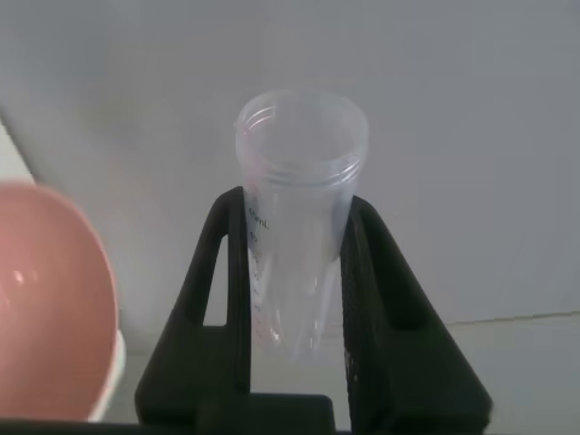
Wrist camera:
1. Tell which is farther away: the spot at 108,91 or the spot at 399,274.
spot at 108,91
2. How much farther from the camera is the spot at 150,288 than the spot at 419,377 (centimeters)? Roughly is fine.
30
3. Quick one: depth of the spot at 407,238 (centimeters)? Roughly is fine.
33
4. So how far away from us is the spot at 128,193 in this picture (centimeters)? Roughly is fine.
31
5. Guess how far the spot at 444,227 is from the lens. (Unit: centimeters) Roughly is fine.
33
